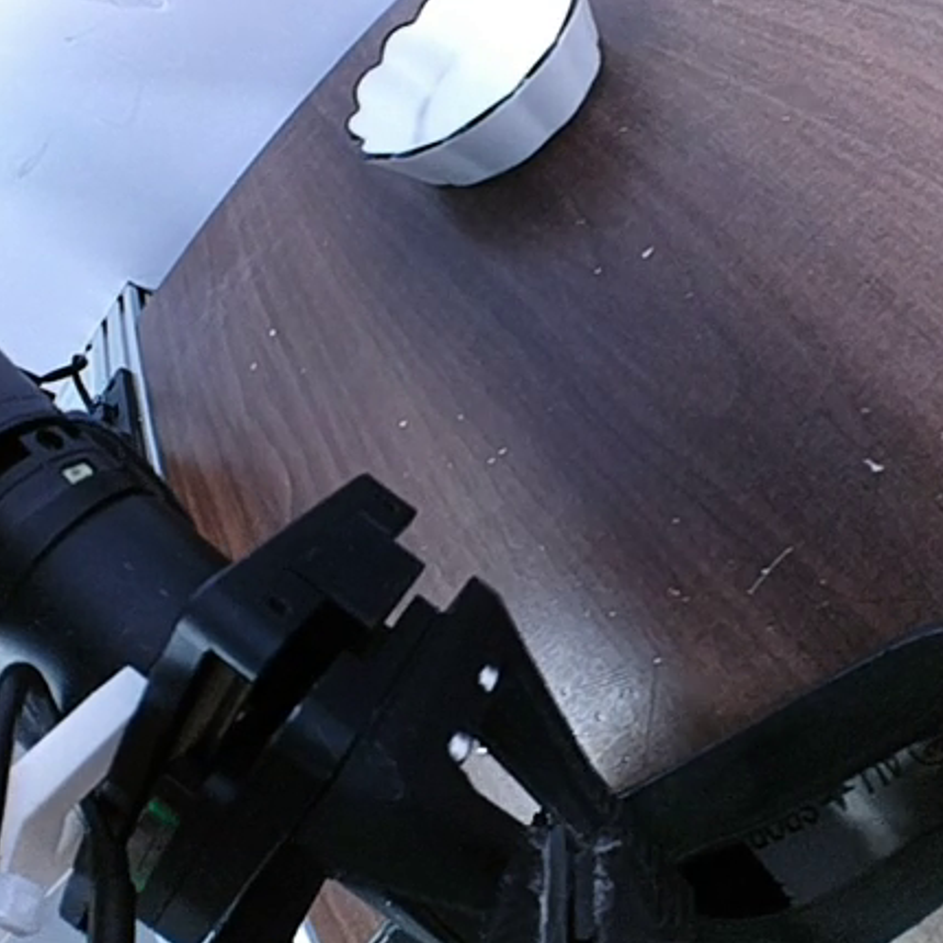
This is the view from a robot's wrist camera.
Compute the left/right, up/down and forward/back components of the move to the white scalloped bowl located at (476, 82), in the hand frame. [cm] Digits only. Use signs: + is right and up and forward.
-4.6, 12.6, 34.6
